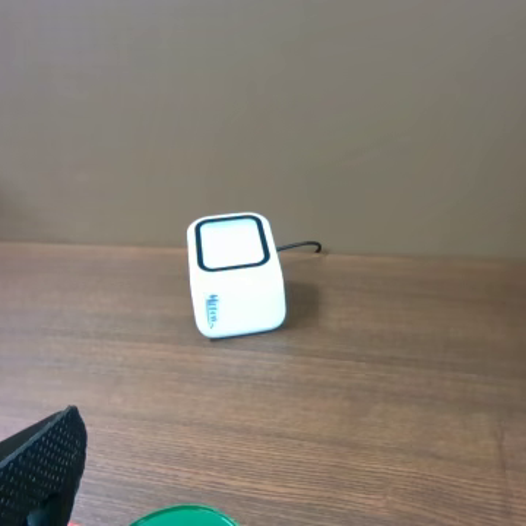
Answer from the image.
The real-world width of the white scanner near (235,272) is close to 3.5 inches.
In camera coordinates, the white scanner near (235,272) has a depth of 18.5 inches.
